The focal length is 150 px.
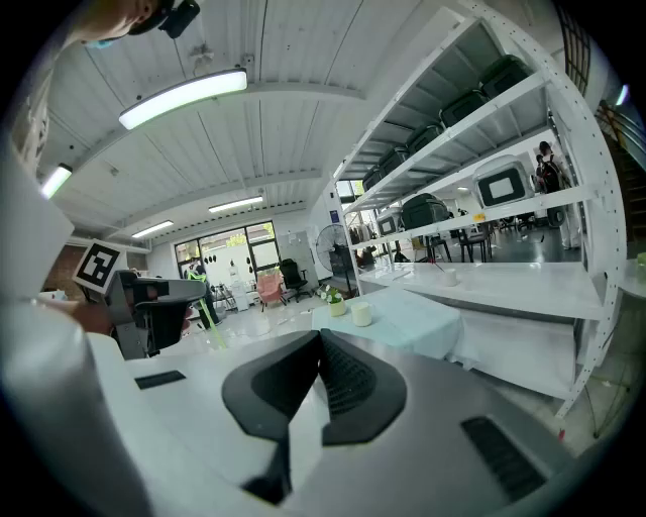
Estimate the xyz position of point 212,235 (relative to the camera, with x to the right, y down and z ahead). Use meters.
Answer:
(-3.628, -0.680, 4.376)

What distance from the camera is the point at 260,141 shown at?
6.439ft

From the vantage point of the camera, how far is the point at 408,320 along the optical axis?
1.909 ft

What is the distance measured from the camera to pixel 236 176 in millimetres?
2610

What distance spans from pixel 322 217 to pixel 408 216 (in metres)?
4.352

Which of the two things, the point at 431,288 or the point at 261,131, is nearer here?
the point at 431,288

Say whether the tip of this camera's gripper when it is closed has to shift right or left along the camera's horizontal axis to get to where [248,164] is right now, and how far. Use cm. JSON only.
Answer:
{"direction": "left", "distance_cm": 134.1}

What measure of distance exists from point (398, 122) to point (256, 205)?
172.40 inches

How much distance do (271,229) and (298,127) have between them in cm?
345.1

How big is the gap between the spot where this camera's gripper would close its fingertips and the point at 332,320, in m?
0.770

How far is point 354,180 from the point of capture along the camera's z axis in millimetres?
1888

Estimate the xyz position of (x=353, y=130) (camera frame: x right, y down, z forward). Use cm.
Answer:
(47.6, -188.6, 187.4)

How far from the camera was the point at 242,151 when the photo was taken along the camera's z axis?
2.041 meters

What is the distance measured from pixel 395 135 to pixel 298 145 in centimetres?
186.2

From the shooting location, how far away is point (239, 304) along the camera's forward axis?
4120 millimetres

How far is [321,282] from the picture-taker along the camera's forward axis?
4.703m

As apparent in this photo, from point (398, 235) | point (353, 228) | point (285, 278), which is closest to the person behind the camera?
point (398, 235)

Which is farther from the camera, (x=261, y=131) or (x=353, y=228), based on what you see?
(x=353, y=228)

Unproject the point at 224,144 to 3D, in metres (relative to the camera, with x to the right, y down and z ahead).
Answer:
(-1.464, -1.676, 1.745)

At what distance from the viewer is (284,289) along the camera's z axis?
4313mm

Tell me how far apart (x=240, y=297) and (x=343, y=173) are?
14.119 feet

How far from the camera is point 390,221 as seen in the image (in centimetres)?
128.9

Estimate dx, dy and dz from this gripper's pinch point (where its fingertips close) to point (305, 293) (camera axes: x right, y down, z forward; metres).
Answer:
(-0.459, 0.981, 4.038)

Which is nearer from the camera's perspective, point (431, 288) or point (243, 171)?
point (431, 288)

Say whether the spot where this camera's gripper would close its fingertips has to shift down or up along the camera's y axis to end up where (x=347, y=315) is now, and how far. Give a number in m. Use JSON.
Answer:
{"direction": "down", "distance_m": 0.283}

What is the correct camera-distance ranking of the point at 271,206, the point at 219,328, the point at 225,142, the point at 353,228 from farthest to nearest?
the point at 353,228 > the point at 271,206 > the point at 219,328 > the point at 225,142

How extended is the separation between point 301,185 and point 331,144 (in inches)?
63.04
